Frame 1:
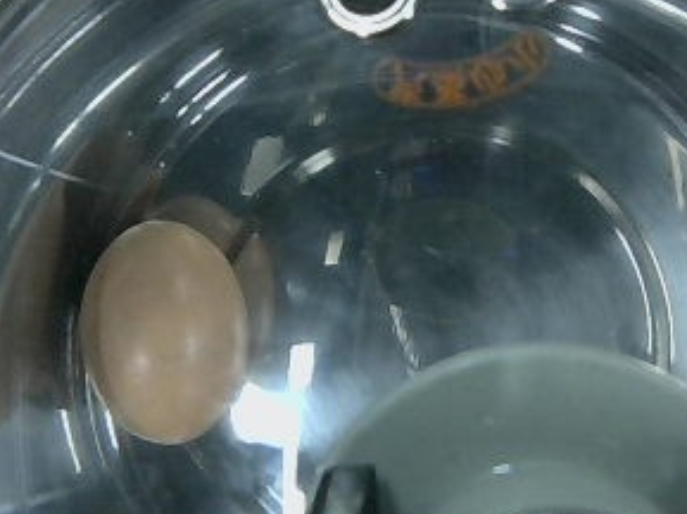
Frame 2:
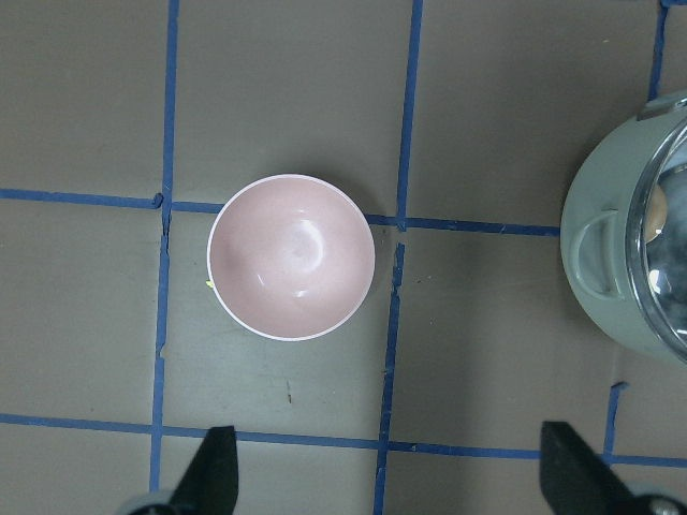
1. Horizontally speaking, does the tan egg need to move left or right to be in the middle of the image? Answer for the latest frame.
Left
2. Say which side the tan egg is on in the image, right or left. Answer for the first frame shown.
Left
